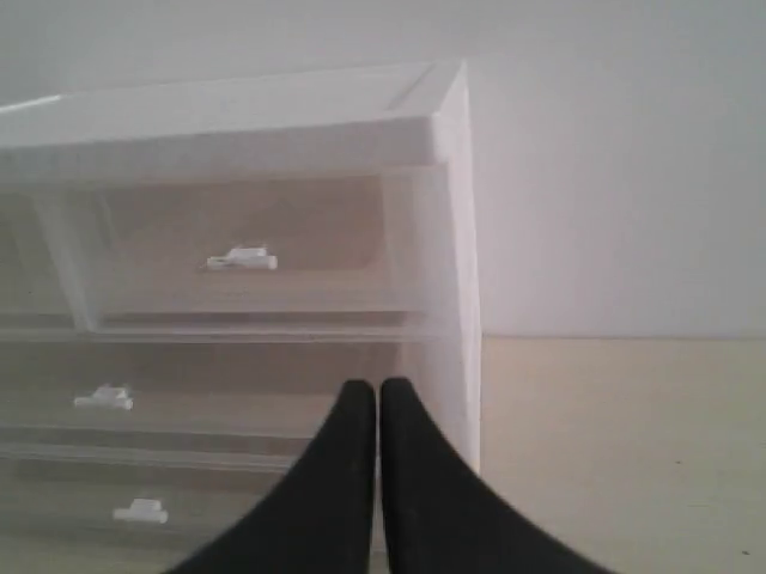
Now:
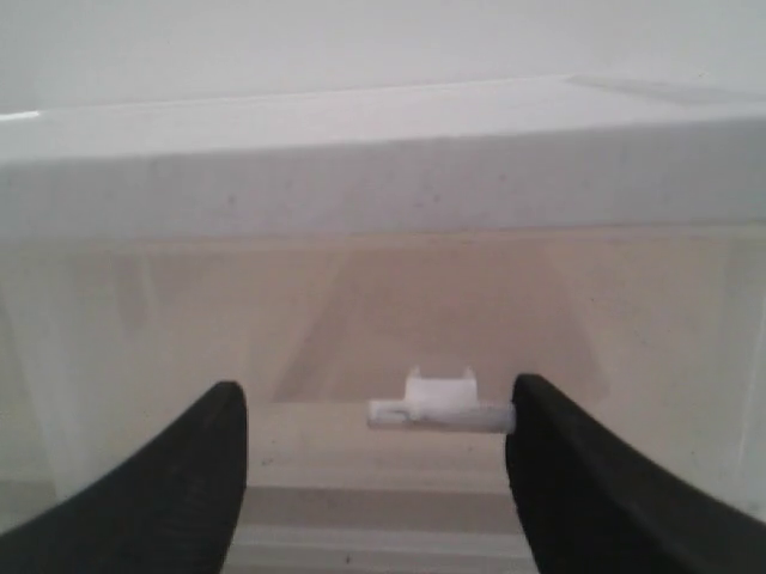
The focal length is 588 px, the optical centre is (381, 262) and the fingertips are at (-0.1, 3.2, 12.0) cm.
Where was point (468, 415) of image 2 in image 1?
[253, 261]
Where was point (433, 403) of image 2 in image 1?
[240, 257]
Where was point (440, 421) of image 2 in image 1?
[241, 264]
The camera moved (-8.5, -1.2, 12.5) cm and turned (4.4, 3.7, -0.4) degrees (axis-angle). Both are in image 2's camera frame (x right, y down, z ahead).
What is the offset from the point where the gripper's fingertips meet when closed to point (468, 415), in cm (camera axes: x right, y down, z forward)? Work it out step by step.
Match in image 1: (253, 261)
Lens distortion: small
With the camera's turn undone = (253, 261) rotated by (-4.4, -3.7, 0.4) degrees = (212, 306)
Disparity in x = 212 - 468 = -256 px
Pixels from centre = 212 - 381 = -169 px
Depth = (focal length * move right - pixels from centre * move ahead) / disparity = (588 * (-8.5) - (-169) * 12.5) / (-256) = (-4998 - (-2112.5)) / (-256) = -2885.5 / (-256) = 11.3 cm
Right of the camera = (x - centre x) * depth / focal length = (468 - 381) * 11.3 / 588 = 1.7 cm
Down from the camera = (y - centre y) * depth / focal length = (415 - 262) * 11.3 / 588 = 2.9 cm
Offset = (right, down, depth) - fingertips = (1.7, 2.9, 11.3) - (-0.1, 3.2, 12.0) = (1.8, -0.3, -0.7) cm
Between the fingers? yes
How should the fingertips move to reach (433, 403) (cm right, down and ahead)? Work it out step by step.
Match in image 1: (240, 257)
Lens distortion: small
With the camera's turn undone = (240, 257) rotated by (-4.4, -3.7, 0.4) degrees = (199, 301)
Disparity in x = 199 - 433 = -234 px
Pixels from centre = 199 - 381 = -182 px
Depth = (focal length * move right - pixels from centre * move ahead) / disparity = (588 * (-8.5) - (-182) * 12.5) / (-234) = (-4998 - (-2275)) / (-234) = -2723 / (-234) = 11.6 cm
Right of the camera = (x - centre x) * depth / focal length = (433 - 381) * 11.6 / 588 = 1.0 cm
Down from the camera = (y - centre y) * depth / focal length = (403 - 262) * 11.6 / 588 = 2.8 cm
Offset = (right, down, depth) - fingertips = (1.0, 2.8, 11.6) - (-0.1, 3.2, 12.0) = (1.1, -0.4, -0.4) cm
Between the fingers? yes
